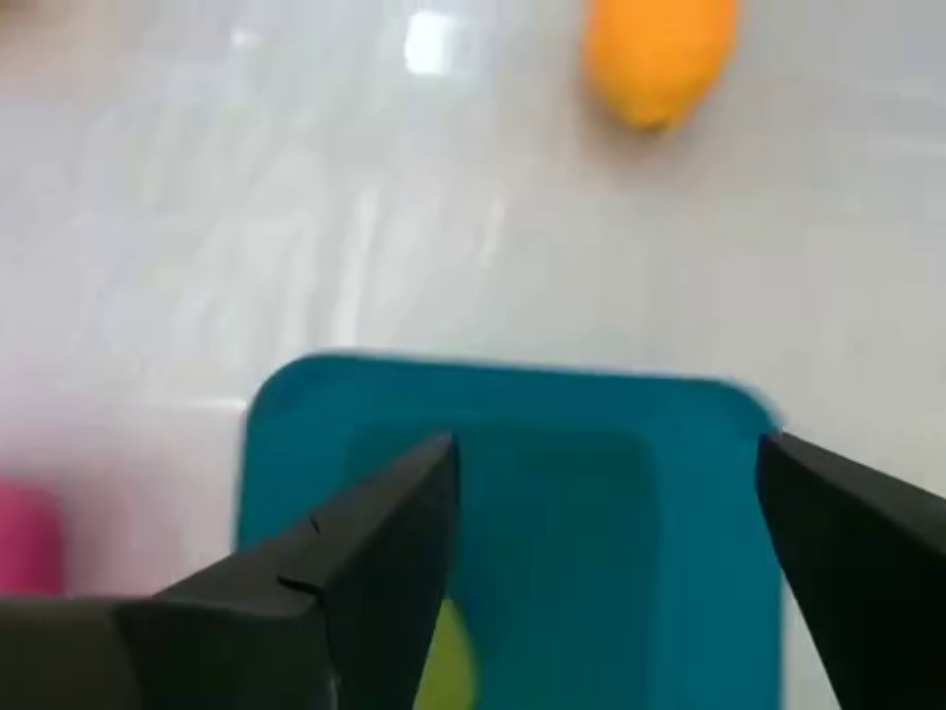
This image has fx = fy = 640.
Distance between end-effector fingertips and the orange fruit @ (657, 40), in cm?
14.3 cm

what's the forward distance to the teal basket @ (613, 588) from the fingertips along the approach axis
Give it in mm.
74 mm

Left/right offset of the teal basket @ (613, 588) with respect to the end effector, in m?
right by 0.010 m

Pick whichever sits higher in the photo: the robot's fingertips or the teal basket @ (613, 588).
the robot's fingertips

